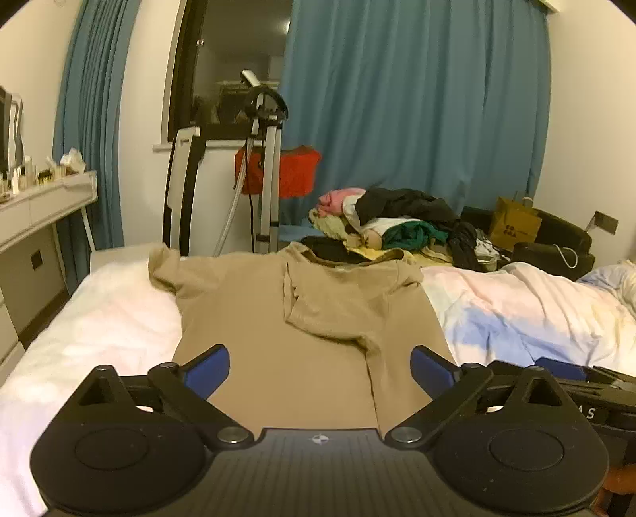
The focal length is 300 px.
* **further back: the spot at [280, 401] or the spot at [476, 220]:** the spot at [476, 220]
* **depth reading for the spot at [401, 266]:** 0.57 metres
* **point-to-point distance the spot at [221, 185]–the spot at [476, 220]:** 1.48 metres
* **camera range to the spot at [329, 189]:** 1.46 metres
* **the spot at [221, 185] camera distance:** 1.52 metres
* **the spot at [118, 112] depth (from camera):** 1.28 metres
* **lens-to-spot at [532, 236] distance:** 1.37 metres
